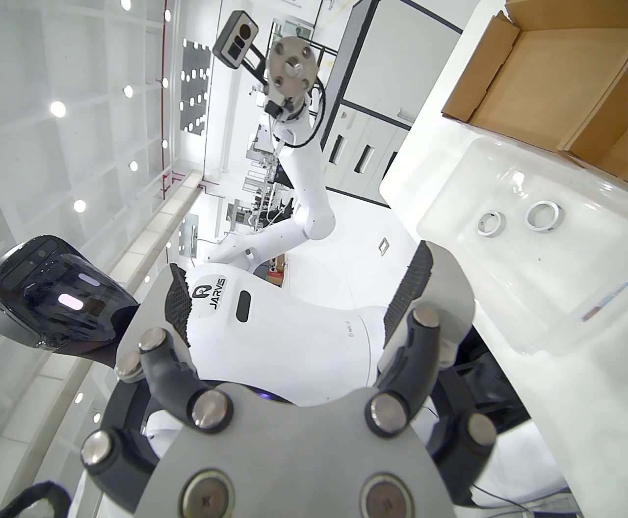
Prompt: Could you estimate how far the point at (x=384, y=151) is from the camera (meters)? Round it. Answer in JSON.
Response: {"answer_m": 1.0}

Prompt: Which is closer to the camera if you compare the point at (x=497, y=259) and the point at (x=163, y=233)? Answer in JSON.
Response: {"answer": "point at (x=497, y=259)"}

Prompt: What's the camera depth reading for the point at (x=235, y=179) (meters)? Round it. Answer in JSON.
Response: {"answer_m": 5.7}

